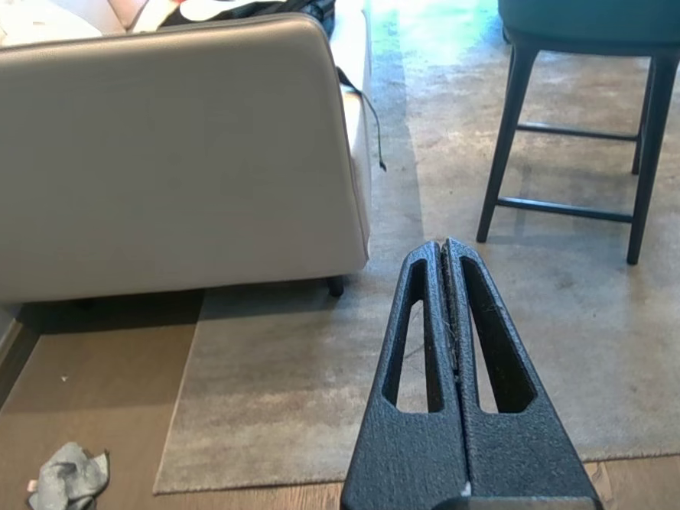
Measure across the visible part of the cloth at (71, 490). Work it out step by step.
Actual size: about 11.9 cm
Opposite edges: (40, 467), (92, 506)
Size in pixels = sqrt((92 - 40)^2 + (506 - 467)^2) = 65 px
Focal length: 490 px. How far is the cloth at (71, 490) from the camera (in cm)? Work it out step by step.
Depth = focal length * actual size / size in pixels = 490 * 11.9 / 65 = 89.7 cm
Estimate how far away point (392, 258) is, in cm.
126.6
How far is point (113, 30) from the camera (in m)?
1.266
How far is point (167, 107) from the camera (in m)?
0.748
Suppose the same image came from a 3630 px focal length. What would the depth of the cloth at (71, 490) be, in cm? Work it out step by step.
Depth = focal length * actual size / size in pixels = 3630 * 11.9 / 65 = 664.6 cm
